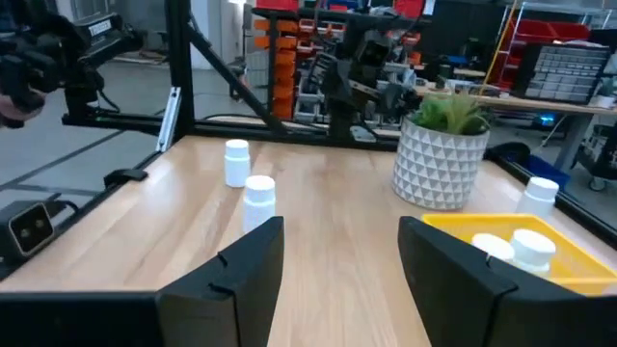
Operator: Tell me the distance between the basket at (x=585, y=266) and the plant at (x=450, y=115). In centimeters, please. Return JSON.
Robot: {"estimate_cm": 24.3}
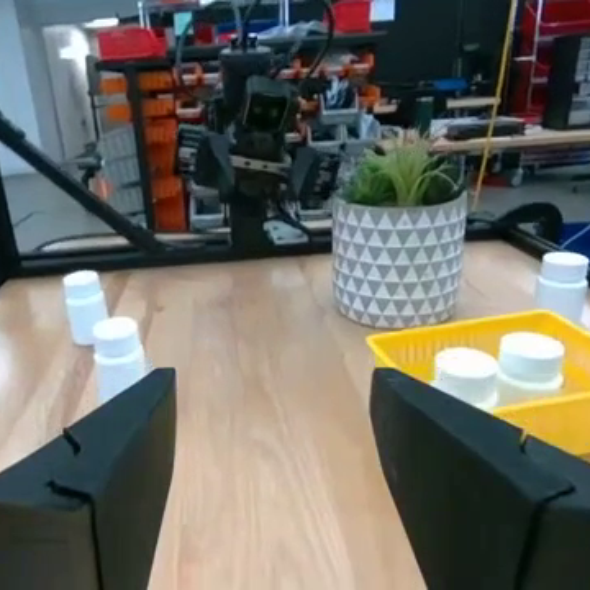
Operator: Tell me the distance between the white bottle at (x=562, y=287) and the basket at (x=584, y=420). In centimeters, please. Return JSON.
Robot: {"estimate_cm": 20.4}
